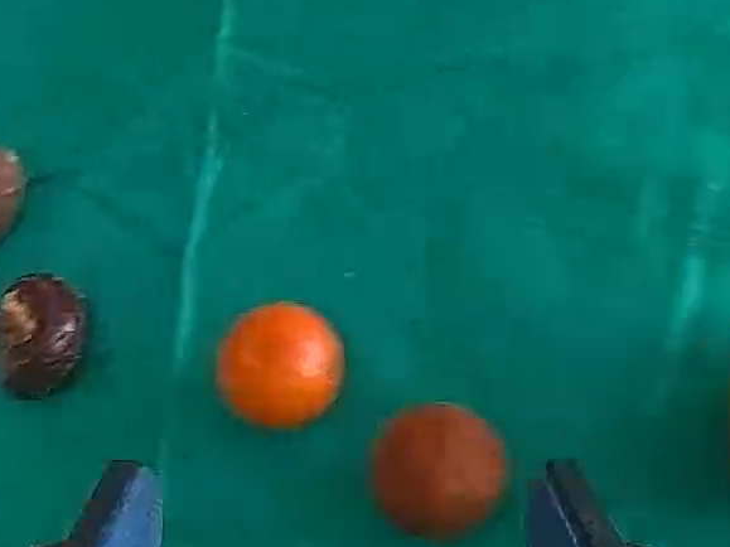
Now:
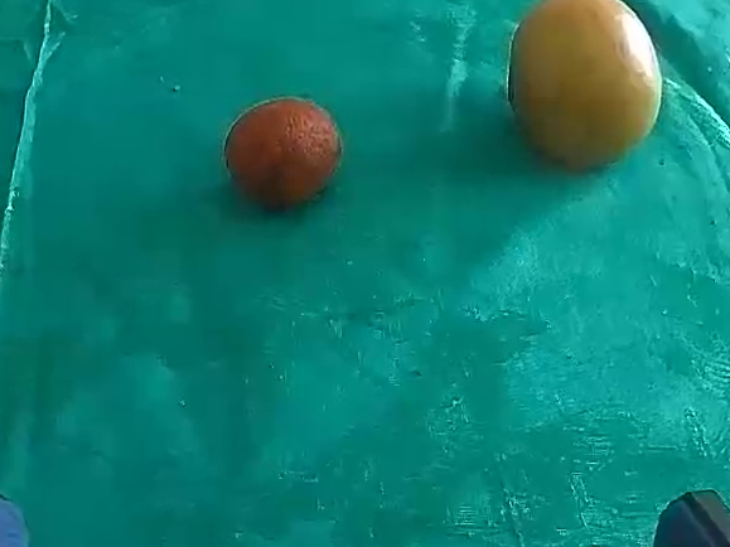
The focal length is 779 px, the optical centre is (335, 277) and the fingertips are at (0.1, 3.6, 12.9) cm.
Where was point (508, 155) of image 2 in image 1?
[719, 474]
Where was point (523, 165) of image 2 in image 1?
out of view
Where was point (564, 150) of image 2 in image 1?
out of view
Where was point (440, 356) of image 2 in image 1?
out of view
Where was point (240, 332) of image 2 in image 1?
out of view
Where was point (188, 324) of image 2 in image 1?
out of view
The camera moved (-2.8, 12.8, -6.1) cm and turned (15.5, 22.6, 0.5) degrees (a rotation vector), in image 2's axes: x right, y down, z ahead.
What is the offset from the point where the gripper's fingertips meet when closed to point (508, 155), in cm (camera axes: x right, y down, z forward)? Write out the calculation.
Same point in image 1: (719, 474)
Lens distortion: significant, but it mostly cancels in the depth
Without the rotation = (719, 474) rotated by (-15.5, -22.6, -0.5) degrees = (406, 684)
Parallax in y = 684 − 155 = 529 px
Pixels from centre = 684 − 277 = 407 px
Depth = (focal length × move down − pixels from centre × move ahead) ÷ parallax = (779 × 12.8 − 407 × (-6.1)) ÷ 529 = (9971.2 − (-2482.7)) ÷ 529 = 12453.9 ÷ 529 = 23.5 cm
Right of the camera ≈ 5.3 cm
Down from the camera ≈ -3.8 cm
Offset = (right, down, depth) − fingertips = (5.3, -3.8, 23.5) − (0.1, 3.6, 12.9) = (5.2, -7.4, 10.6) cm
Between the fingers? no
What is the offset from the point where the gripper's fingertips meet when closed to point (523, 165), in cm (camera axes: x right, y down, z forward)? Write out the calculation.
Same point in image 1: out of view, so can't triangulate
Estimated depth ≈ 22.7 cm
Right of the camera ≈ 5.6 cm
Down from the camera ≈ -3.4 cm
Offset = (right, down, depth) − fingertips = (5.6, -3.4, 22.7) − (0.1, 3.6, 12.9) = (5.5, -7.0, 9.8) cm
Between the fingers? no
